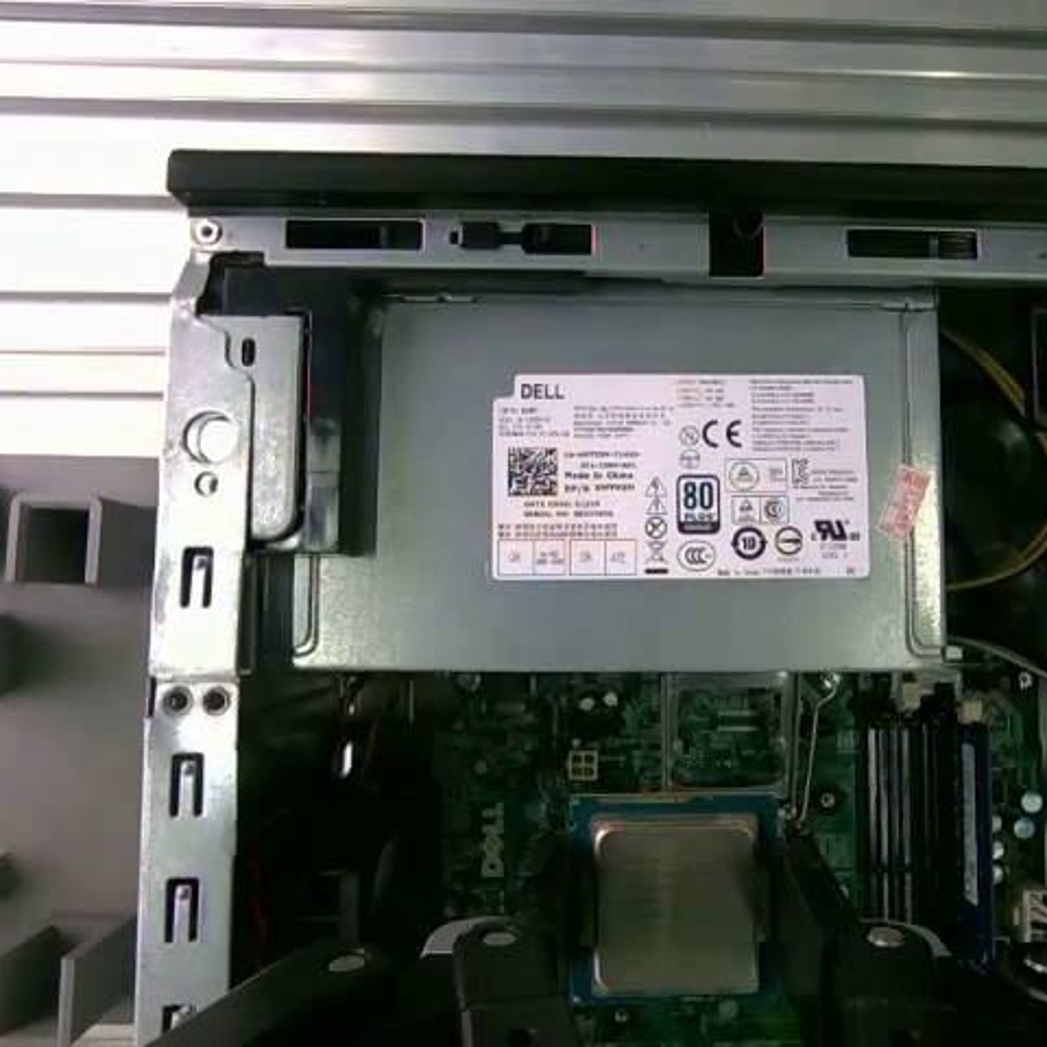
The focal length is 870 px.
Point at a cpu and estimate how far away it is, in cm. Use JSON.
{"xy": [677, 901], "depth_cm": 15.3}
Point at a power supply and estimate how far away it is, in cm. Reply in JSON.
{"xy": [616, 491], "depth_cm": 17.9}
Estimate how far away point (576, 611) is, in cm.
17.7
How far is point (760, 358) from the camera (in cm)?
18.2
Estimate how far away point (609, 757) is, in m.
0.315
